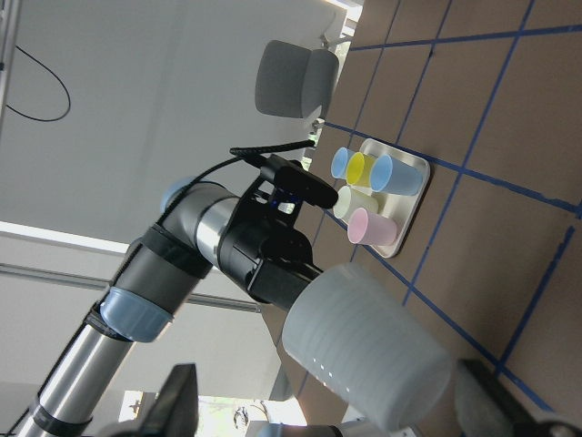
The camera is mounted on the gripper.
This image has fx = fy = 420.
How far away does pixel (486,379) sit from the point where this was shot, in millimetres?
128 mm
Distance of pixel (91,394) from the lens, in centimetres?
47.5 cm
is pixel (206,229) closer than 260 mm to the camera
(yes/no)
no
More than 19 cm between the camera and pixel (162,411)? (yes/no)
no
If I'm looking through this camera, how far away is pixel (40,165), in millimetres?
2143 mm
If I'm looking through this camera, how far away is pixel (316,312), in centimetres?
26.9 cm
